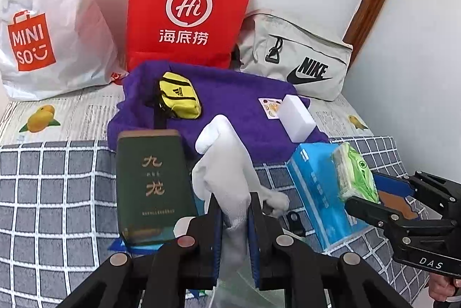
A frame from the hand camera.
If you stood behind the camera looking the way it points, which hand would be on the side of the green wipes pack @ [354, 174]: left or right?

Right.

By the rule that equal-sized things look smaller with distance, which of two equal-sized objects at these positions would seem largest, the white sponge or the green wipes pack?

The green wipes pack.

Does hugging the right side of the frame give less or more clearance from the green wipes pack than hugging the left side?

Less.

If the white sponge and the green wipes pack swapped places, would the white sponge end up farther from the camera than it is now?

No.

